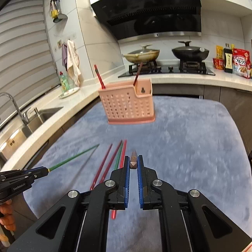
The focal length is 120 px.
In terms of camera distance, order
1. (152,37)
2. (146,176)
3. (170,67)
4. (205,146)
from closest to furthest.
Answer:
(146,176), (205,146), (170,67), (152,37)

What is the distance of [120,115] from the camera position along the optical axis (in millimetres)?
440

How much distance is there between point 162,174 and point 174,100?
0.400 m

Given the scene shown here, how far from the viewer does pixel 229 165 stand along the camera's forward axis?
0.672 ft

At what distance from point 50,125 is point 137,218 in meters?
0.521

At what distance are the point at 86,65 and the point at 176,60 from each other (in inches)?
34.69

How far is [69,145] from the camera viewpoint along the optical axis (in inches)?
16.71

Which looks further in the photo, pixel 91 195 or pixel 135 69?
pixel 135 69

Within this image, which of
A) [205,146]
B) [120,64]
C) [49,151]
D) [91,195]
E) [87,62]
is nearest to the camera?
[91,195]

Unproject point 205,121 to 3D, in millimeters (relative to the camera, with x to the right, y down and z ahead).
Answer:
(279, -16, 359)

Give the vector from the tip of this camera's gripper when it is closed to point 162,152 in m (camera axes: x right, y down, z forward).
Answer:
(0.087, 0.030, 0.180)

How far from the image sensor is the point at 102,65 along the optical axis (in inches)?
39.14

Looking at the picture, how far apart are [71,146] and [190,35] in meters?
1.351

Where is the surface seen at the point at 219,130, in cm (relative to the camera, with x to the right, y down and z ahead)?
(30.5, 1.2, 30.9)

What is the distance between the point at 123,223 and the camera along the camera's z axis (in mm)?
180

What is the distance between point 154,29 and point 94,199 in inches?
51.03

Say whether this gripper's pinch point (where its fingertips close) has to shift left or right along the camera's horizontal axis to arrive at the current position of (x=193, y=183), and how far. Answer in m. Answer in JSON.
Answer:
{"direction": "right", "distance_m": 0.137}

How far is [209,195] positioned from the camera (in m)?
0.174

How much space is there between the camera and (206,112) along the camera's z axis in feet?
1.309

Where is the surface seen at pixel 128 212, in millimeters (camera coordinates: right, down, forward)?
(2, 175, 200)

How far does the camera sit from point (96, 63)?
915 millimetres

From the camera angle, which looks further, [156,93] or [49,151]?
[156,93]

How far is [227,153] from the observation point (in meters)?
0.233

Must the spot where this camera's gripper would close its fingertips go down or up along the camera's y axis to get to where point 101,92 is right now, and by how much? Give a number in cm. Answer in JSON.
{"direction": "up", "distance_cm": 15.6}

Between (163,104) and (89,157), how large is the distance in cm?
38.5

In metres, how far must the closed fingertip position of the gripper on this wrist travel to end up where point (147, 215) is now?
0.149

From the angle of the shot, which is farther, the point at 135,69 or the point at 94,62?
the point at 135,69
